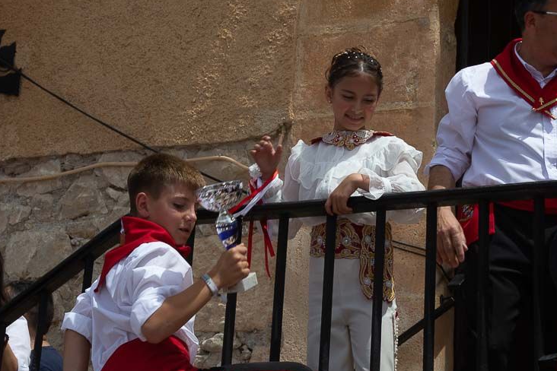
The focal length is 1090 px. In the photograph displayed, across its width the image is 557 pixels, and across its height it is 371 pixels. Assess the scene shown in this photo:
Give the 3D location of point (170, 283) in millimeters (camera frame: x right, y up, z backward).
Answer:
(-285, -259, -2901)

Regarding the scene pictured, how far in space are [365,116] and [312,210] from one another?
0.49m

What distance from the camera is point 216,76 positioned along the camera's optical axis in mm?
5004

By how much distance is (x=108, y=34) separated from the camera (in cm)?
536

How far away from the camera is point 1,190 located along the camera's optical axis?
5.44 m

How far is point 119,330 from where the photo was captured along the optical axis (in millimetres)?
2935

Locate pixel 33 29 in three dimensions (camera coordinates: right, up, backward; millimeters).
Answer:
(-1231, 788, -5549)

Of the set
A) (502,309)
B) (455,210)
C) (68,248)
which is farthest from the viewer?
(68,248)

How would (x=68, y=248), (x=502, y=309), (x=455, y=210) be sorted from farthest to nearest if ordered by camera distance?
1. (x=68, y=248)
2. (x=455, y=210)
3. (x=502, y=309)

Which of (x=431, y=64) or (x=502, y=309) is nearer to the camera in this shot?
(x=502, y=309)

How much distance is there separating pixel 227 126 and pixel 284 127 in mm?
290

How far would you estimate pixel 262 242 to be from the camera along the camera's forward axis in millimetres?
4854

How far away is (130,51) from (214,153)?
73 centimetres

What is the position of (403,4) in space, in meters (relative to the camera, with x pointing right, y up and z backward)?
(0.54, 0.78, -4.70)

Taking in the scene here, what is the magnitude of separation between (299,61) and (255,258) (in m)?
0.89

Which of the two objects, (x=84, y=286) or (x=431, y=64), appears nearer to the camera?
(x=84, y=286)

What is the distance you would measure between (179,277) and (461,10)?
2525mm

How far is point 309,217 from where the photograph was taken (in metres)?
3.42

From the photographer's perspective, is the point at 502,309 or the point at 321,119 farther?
the point at 321,119

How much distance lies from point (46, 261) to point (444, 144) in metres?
2.35

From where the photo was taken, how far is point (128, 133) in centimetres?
516

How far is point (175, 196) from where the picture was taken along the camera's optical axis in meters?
3.14

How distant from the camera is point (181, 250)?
126 inches
